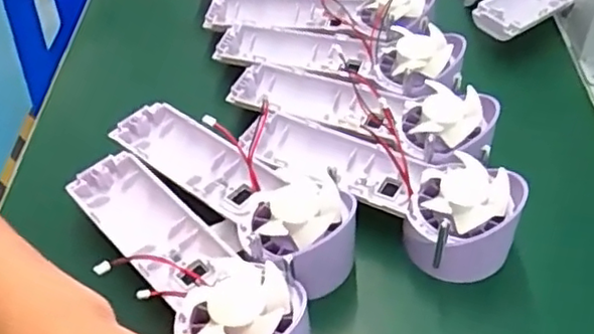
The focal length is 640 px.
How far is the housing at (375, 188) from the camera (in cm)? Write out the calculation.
Edges: (258, 144), (513, 241)
Actual span ≈ 16.1 cm
Span in the image = √((513 − 258)² + (241 − 144)²) = 273 px
Depth = focal length × actual span ÷ span in the image = 640 × 16.1 ÷ 273 = 37.7 cm
